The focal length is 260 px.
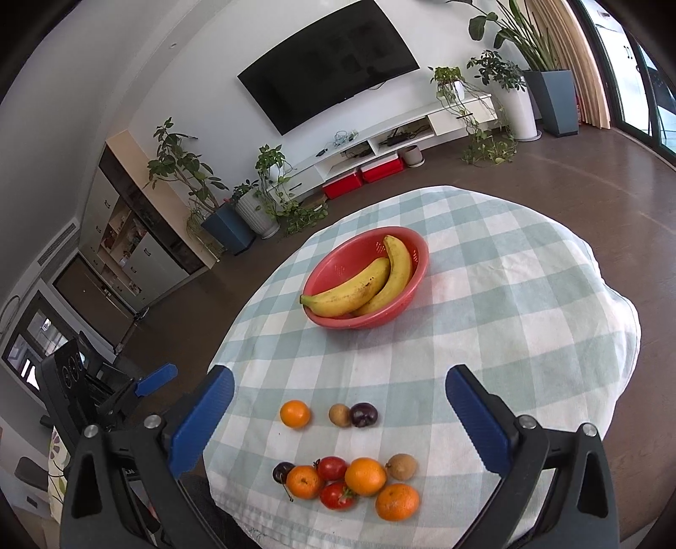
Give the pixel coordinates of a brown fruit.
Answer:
(340,414)

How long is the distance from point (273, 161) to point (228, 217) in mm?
781

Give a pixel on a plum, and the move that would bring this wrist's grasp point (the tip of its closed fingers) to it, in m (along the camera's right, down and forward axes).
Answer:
(364, 414), offset (0.026, 0.090, 0.119)

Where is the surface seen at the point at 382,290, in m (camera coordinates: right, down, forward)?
(0.060, -0.004, 0.350)

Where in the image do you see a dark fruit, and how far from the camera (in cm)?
(282,471), 23.3 cm

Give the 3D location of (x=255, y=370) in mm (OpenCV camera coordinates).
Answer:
(-142, 133, 415)

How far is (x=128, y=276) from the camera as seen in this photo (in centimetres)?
371.7

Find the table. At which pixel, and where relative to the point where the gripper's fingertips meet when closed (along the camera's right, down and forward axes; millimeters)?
(549, 321), offset (228, -6, 82)

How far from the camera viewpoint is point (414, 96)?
5.243 ft

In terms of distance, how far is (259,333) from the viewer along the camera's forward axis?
1.583 ft

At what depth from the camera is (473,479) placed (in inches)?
6.29

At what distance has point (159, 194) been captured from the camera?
8.118 ft

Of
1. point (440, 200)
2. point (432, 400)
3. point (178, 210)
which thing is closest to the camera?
point (432, 400)

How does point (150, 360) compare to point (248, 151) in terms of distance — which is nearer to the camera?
point (248, 151)

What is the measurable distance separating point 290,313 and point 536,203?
1275mm

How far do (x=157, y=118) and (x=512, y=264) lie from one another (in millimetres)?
3423

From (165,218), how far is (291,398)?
3206 mm

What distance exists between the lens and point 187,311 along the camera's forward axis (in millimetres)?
2523

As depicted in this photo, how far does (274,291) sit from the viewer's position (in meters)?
0.570

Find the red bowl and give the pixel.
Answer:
(416, 254)

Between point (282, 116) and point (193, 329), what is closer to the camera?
point (282, 116)

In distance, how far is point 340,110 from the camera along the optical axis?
5.928 feet
